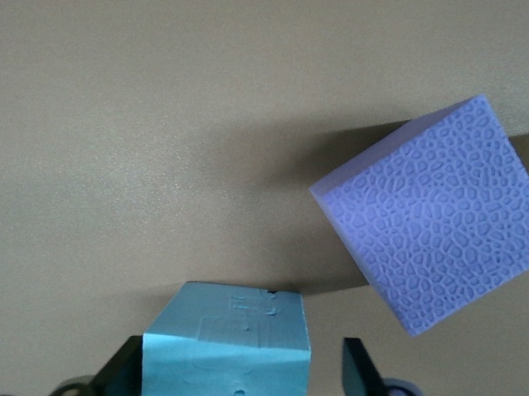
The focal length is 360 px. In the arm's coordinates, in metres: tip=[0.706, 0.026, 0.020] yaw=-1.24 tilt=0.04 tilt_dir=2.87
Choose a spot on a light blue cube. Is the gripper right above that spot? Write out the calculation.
Light blue cube: pixel (228, 369)
Where the gripper would land: (244, 359)
Error right in the image ≈ -0.003 m
Error up in the image ≈ 0.014 m (measured in the arm's xy plane; from this camera angle, the point appears below the landing spot)
Image right, in the arm's axes = (cos(yaw), sin(yaw)) = (cos(-1.24), sin(-1.24)) = (0.325, -0.946)
Image up, in the arm's axes = (-sin(yaw), cos(yaw)) = (0.946, 0.325)
Move = error right * image right + error up * image up = -0.003 * (0.325, -0.946) + 0.014 * (0.946, 0.325) = (0.012, 0.007) m
Goal = tip + move = (0.706, 0.026) + (0.012, 0.007) = (0.718, 0.033) m
Distance to move = sqrt(0.012^2 + 0.007^2) = 0.014 m
Lined up (within 0.02 m)? 0.014 < 0.02, so yes
